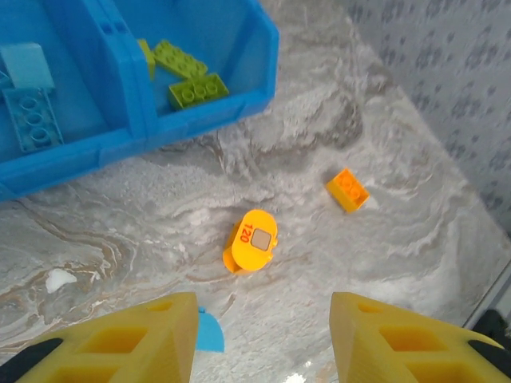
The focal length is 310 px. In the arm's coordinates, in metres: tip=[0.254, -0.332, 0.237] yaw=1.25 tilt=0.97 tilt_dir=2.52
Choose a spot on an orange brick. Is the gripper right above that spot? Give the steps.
Orange brick: pixel (347, 189)
Where the gripper would land: (165, 334)
Error right in the image ≈ 0.195 m
Error up in the image ≈ 0.168 m
Image right, in the arm's axes = (cos(yaw), sin(yaw)) = (cos(1.25), sin(1.25)) = (0.315, 0.949)
Image up, in the arm's axes = (-sin(yaw), cos(yaw)) = (-0.949, 0.315)
Move = error right * image right + error up * image up = 0.195 * (0.315, 0.949) + 0.168 * (-0.949, 0.315) = (-0.098, 0.238) m
New position = tip + move = (0.254, -0.332) + (-0.098, 0.238) = (0.156, -0.094) m
Distance to move = sqrt((-0.098)^2 + 0.238^2) = 0.257 m
Lined up (within 0.02 m)? 0.257 >= 0.02, so no
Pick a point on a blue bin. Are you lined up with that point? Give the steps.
Blue bin: pixel (232, 108)
Where the gripper would land: (165, 334)
Error right in the image ≈ 0.032 m
Error up in the image ≈ 0.215 m
Image right, in the arm's axes = (cos(yaw), sin(yaw)) = (cos(1.25), sin(1.25)) = (0.315, 0.949)
Image up, in the arm's axes = (-sin(yaw), cos(yaw)) = (-0.949, 0.315)
Move = error right * image right + error up * image up = 0.032 * (0.315, 0.949) + 0.215 * (-0.949, 0.315) = (-0.194, 0.098) m
New position = tip + move = (0.254, -0.332) + (-0.194, 0.098) = (0.060, -0.234) m
Distance to move = sqrt((-0.194)^2 + 0.098^2) = 0.217 m
Lined up (within 0.02 m)? 0.217 >= 0.02, so no
